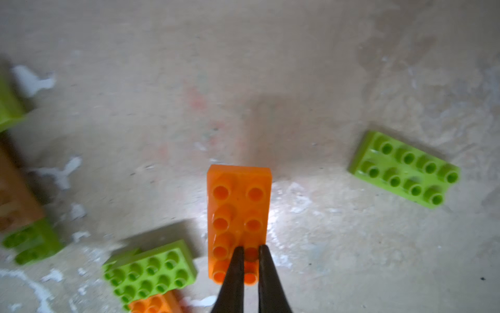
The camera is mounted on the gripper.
Q: Figure out the distance from the fingertips to the orange lego brick at pixel (238,206).
A. 1.6 cm
B. 0.9 cm
C. 2.9 cm
D. 5.1 cm
A: C
Q: The lime brick at pixel (406,169) — how far ahead of the fingertips along the approach axis?
A. 4.3 cm
B. 2.8 cm
C. 1.8 cm
D. 6.5 cm
A: A
Q: Distance and direction, both horizontal and vertical, from the gripper's aim to the lime brick at pixel (406,169)?
A. left by 10.7 cm, then down by 2.6 cm
B. right by 10.7 cm, then up by 2.6 cm
C. left by 10.7 cm, then up by 2.6 cm
D. right by 10.7 cm, then down by 2.6 cm
A: B
